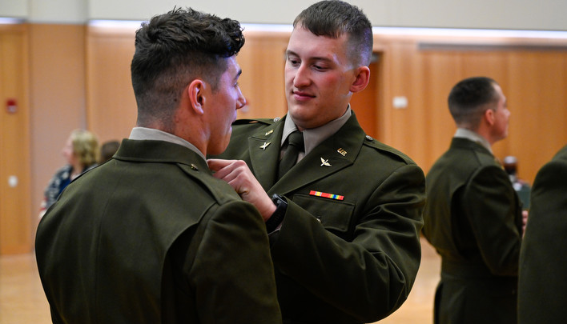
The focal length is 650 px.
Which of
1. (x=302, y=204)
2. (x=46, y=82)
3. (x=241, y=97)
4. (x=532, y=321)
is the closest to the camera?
(x=532, y=321)

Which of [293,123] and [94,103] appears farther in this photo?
[94,103]

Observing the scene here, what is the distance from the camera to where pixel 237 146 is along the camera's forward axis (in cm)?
226

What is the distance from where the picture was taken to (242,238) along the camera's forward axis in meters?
1.33

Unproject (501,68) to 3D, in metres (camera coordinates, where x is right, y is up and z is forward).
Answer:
(3.58, 1.54, 10.62)

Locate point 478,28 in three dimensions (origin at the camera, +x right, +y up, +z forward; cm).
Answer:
(306, 210, 1015)

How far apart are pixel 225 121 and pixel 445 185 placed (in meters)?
2.27

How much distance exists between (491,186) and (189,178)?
7.87 feet

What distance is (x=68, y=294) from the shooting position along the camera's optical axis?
146cm

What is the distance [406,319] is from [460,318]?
2.44 metres

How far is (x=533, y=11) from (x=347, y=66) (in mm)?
9227

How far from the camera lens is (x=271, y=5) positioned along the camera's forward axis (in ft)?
31.4

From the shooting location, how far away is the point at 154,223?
4.45 ft

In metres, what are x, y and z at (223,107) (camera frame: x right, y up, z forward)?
(-0.14, 0.13, 1.56)

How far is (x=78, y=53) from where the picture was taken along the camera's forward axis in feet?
31.0

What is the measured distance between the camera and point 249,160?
2.15m

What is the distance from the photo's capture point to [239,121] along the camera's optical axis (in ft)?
7.85

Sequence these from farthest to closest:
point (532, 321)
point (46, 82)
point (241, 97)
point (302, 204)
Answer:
point (46, 82)
point (302, 204)
point (241, 97)
point (532, 321)

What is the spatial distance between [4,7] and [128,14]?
5.57 ft

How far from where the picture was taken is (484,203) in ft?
11.1

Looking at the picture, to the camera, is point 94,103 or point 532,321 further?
point 94,103

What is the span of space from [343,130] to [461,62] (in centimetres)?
885

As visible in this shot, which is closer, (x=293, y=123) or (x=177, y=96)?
(x=177, y=96)
